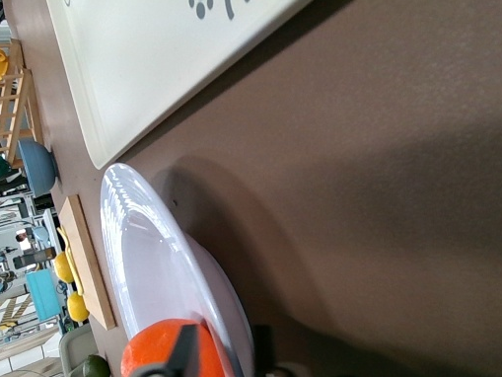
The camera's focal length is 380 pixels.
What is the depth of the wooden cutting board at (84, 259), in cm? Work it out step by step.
Actual size: about 24.0 cm
Edge pixels: (66, 198), (104, 327)
Apparent size = sqrt((104 - 66)^2 + (327 - 198)^2) = 134 px
Distance = focal length * actual size / apparent size = 380 * 24.0 / 134 = 68.1 cm
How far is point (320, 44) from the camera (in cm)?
11.3
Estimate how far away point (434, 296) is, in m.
0.101
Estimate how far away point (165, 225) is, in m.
0.163
